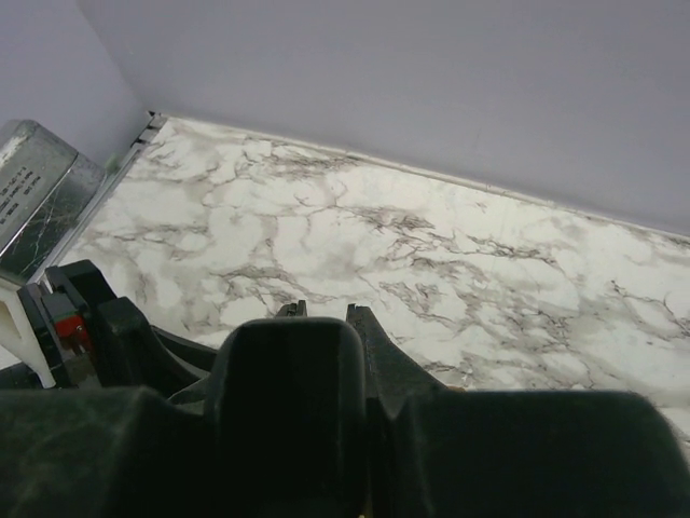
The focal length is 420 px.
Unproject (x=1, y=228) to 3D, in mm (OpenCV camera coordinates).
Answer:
(-89, -9, 108)

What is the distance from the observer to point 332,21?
427mm

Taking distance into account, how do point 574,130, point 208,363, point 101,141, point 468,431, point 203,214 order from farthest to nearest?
1. point 101,141
2. point 203,214
3. point 574,130
4. point 208,363
5. point 468,431

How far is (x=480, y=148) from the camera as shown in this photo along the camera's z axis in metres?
0.503

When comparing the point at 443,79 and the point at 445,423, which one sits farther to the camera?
the point at 443,79

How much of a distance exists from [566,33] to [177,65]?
0.475 m

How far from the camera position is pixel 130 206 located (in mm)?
572

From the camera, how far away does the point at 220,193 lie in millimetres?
570

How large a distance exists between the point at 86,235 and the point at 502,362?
1.769ft

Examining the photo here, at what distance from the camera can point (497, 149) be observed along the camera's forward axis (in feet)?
1.626

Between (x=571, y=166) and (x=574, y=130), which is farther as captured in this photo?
(x=571, y=166)

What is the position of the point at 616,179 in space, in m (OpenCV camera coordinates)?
(0.300, -0.092, 0.468)

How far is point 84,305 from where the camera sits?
143 millimetres

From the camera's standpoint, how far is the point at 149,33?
0.534 m

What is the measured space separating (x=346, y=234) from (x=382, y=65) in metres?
0.195

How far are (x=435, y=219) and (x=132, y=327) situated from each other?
43.5 cm

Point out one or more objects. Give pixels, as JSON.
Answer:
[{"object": "metal rail", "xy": [99, 205]}]

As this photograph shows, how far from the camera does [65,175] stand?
115 millimetres
